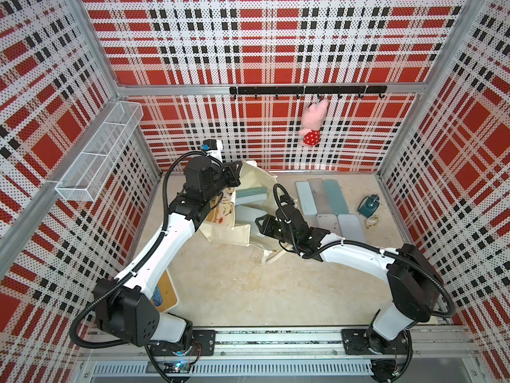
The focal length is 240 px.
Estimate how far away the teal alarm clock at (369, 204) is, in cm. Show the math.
True span ≈ 10.5 cm
Endpoints: (360, 213), (378, 195)
Span in the image = √((378 - 360)² + (213 - 195)²) = 25 px
Depth = focal length × true span / span in the image = 240 × 10.5 / 25 = 100.8 cm
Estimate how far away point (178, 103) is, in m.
0.98
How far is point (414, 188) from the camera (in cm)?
102.9
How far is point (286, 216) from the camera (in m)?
0.62
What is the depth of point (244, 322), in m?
0.79
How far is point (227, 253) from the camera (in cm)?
95.2
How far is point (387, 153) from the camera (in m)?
1.18
